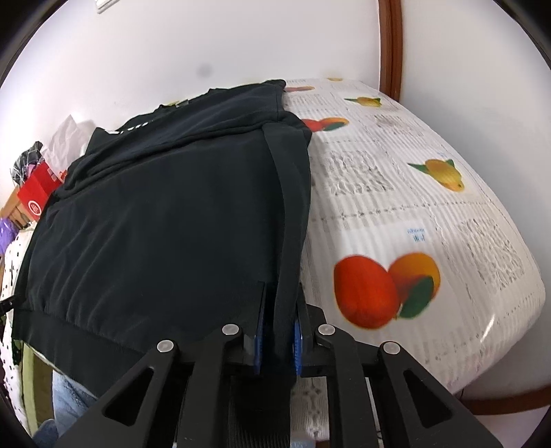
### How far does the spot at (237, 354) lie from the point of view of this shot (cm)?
about 6.7 centimetres

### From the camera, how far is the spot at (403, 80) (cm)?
about 42.2 centimetres

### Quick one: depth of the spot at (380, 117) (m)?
about 0.286 metres

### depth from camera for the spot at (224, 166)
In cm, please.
about 20.3 centimetres

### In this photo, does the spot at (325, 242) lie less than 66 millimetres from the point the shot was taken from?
no

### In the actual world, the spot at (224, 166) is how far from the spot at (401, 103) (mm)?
about 611 millimetres

